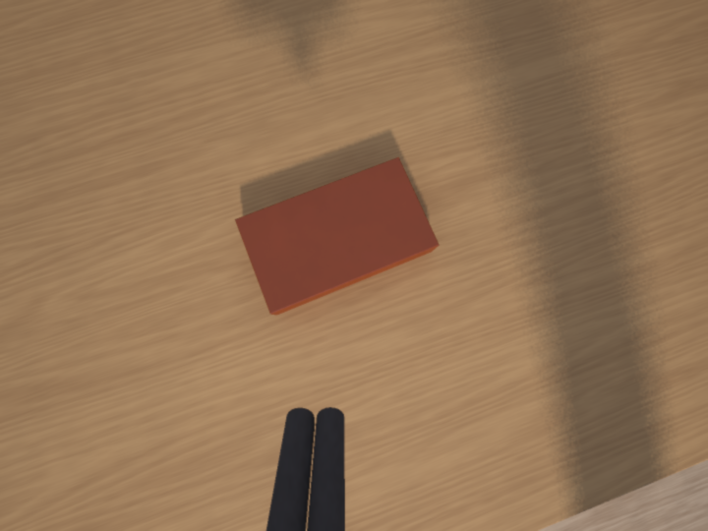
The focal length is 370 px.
Q: Fingertips: closer than 47 centimeters to point (80, 514)?
A: Yes.
Q: Find the gripper displacement, left-right and up-down in the camera view, that aligns it with point (2, 139). [cm]
A: Move the gripper 32.8 centimeters left and 7.1 centimeters up.
Q: Give the straight-line distance between the box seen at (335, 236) and the tool tip. [cm]
A: 20.6 centimeters away.
